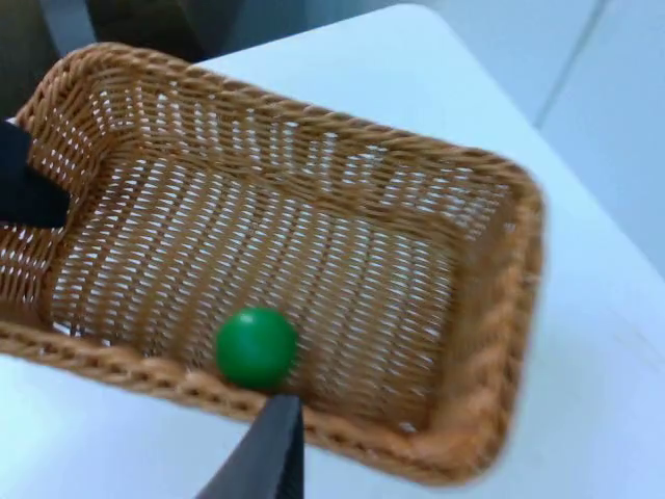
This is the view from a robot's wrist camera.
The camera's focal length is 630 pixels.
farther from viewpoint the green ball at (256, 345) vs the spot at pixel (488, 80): spot at pixel (488, 80)
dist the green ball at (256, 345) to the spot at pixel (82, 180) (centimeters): 16.5
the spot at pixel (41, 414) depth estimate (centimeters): 45.5
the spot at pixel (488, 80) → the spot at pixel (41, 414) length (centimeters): 50.8
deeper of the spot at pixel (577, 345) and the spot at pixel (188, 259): spot at pixel (577, 345)
